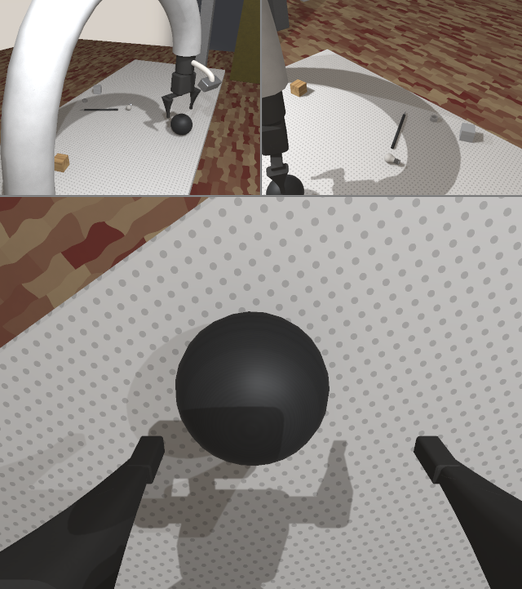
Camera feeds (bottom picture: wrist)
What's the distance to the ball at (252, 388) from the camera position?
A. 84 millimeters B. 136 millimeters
B

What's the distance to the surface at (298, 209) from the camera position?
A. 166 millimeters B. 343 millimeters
A

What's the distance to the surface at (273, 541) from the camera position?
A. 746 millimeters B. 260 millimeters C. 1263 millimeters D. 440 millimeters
B

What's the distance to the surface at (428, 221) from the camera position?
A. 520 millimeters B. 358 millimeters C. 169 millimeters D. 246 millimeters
C

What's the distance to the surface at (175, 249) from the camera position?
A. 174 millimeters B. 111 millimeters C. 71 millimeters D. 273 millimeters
A

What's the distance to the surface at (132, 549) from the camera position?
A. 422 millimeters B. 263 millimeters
B

